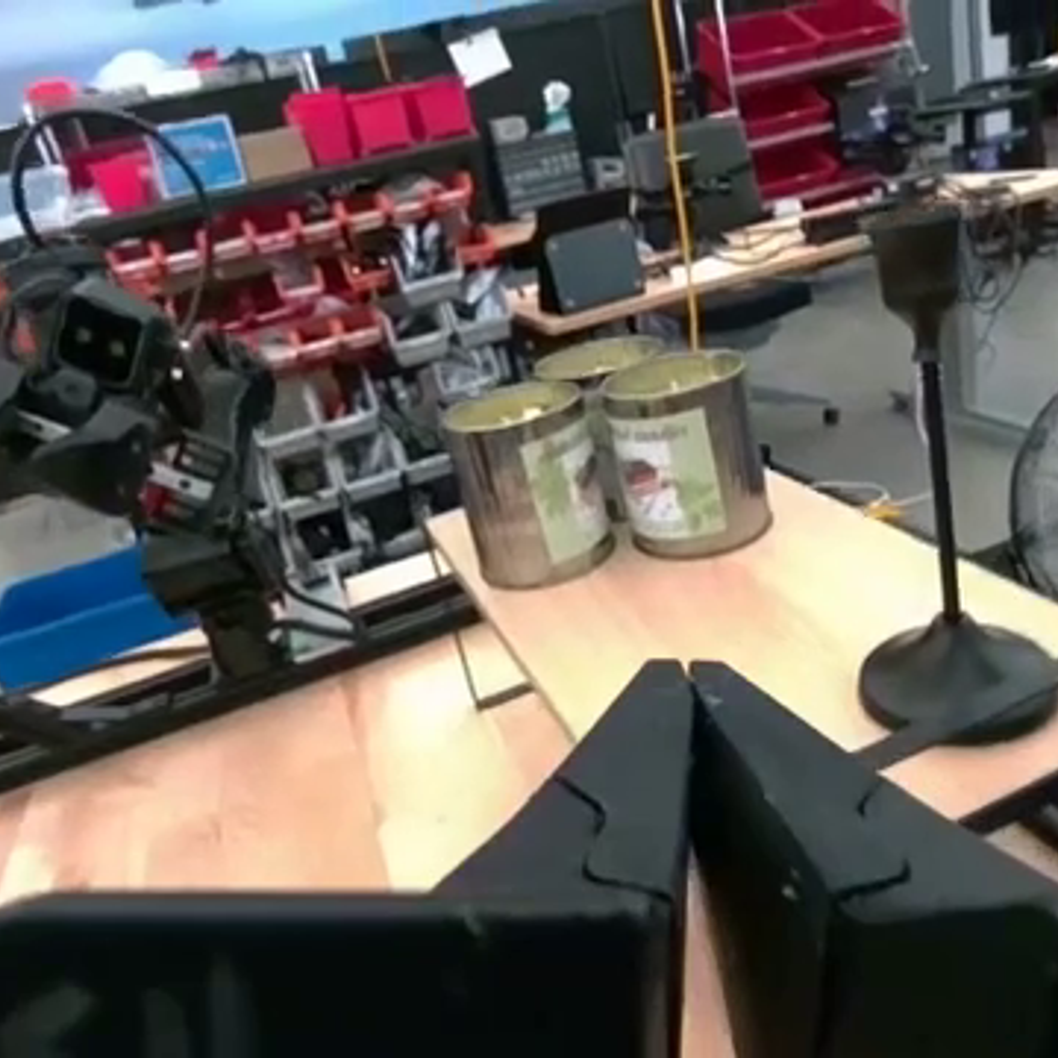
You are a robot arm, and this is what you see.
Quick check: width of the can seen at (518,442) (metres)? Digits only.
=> 0.07
